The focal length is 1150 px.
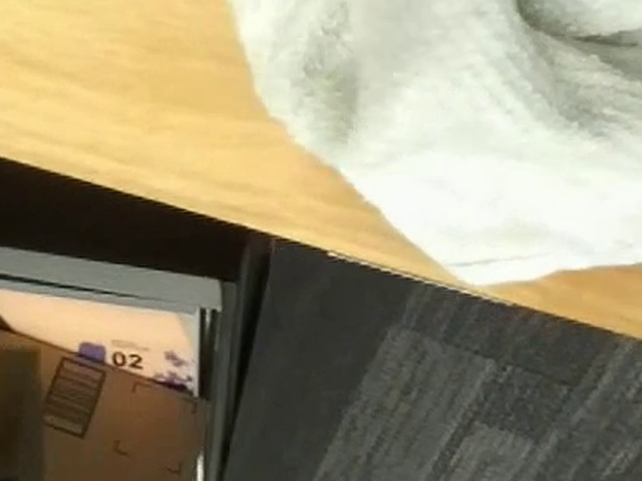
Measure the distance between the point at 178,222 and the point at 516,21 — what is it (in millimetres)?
676

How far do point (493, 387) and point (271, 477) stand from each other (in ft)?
1.295

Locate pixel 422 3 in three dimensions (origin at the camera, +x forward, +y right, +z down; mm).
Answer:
(302, 25, -61)

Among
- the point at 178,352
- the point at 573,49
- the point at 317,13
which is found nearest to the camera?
the point at 573,49

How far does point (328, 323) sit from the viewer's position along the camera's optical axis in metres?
1.651

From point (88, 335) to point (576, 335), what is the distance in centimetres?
88.2

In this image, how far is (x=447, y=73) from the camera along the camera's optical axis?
30.6 cm

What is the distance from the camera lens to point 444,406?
172.8 centimetres

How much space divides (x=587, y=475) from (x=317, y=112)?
152.1 cm

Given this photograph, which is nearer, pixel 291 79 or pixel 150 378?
pixel 291 79

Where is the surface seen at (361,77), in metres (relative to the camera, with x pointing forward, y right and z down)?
(0.343, 0.011, -0.048)

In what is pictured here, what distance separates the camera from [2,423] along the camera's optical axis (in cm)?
12.9

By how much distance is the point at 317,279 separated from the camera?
160.1 cm

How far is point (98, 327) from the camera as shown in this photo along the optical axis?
90.8 centimetres

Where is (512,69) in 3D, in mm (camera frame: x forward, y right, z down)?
(303, 47, -43)

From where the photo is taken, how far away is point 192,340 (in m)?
0.904

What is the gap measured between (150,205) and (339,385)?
2.643 ft

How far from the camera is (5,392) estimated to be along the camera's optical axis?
5.38 inches

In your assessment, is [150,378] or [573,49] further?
[150,378]

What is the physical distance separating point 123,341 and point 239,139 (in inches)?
20.88

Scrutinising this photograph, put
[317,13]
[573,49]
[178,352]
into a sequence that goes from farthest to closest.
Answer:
[178,352] > [317,13] > [573,49]

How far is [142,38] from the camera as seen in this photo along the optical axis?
0.394 metres
